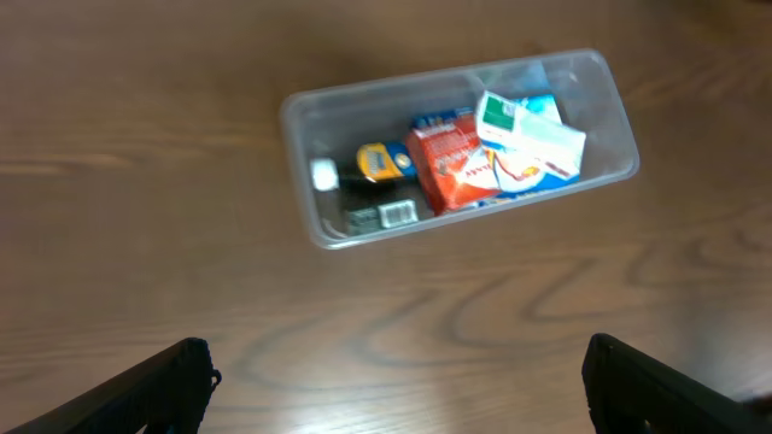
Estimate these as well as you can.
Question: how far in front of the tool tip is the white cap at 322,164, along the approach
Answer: 30.5 cm.

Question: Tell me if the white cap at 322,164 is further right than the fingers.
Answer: No.

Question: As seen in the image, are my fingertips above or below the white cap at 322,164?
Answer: Below.

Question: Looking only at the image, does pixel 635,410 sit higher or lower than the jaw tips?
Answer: Lower.

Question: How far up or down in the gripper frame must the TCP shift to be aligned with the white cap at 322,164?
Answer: 5.2 cm down.

